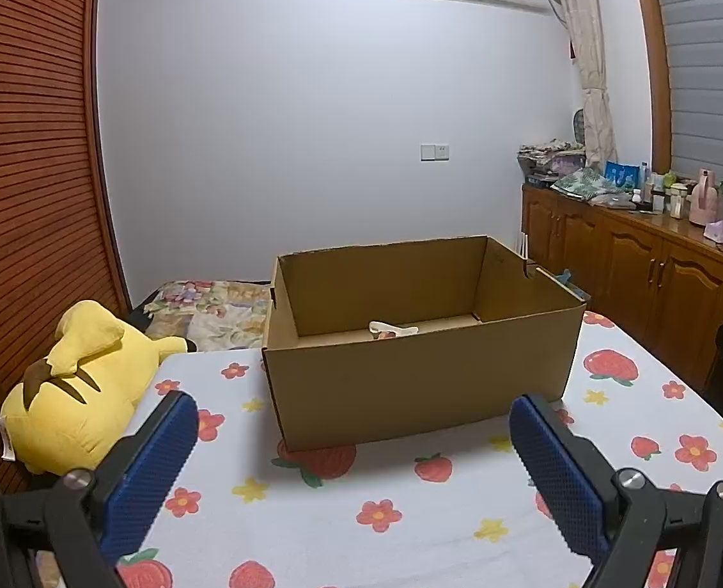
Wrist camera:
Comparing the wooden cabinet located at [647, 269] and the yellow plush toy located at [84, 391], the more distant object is the wooden cabinet.
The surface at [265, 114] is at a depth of 1.90 m.
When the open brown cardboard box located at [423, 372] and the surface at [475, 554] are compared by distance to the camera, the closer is the surface at [475, 554].
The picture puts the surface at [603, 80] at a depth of 1.66 m.
